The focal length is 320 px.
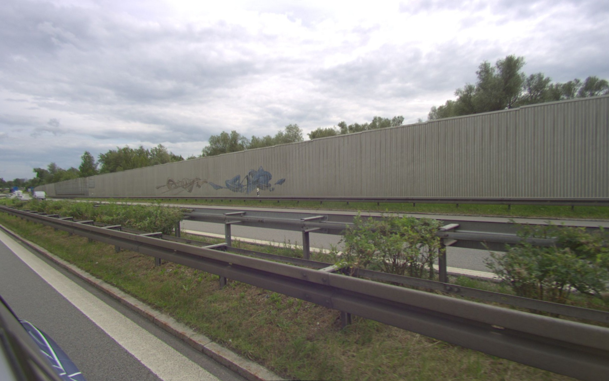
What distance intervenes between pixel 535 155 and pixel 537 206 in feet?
8.19

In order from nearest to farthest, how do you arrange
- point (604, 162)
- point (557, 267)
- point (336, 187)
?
point (557, 267) < point (604, 162) < point (336, 187)

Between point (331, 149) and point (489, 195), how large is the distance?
9.60 meters

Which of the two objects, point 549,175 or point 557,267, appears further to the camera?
point 549,175

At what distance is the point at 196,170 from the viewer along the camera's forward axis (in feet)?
110

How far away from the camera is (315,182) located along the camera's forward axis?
72.2ft

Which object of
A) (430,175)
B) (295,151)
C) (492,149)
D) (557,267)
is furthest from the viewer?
(295,151)

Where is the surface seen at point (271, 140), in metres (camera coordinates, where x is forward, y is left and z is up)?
(60.21, 5.38, 9.12)

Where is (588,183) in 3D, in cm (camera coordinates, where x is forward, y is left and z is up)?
(1252, -1144, 22)

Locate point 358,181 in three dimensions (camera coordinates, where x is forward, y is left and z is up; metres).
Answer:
(19.57, -3.65, 0.51)

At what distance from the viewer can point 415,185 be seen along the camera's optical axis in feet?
56.4

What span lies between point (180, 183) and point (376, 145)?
25533 millimetres

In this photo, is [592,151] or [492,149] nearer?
[592,151]

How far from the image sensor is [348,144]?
20059 millimetres

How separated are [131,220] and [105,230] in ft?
10.9

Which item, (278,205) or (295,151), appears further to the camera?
(295,151)

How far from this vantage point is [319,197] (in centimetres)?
1931

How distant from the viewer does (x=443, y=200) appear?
14421 mm

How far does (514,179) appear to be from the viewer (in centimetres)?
1414

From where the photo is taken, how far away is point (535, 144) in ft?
44.7

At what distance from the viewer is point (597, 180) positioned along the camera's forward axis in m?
12.4

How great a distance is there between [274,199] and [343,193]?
16.5 feet

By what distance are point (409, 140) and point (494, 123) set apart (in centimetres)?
409
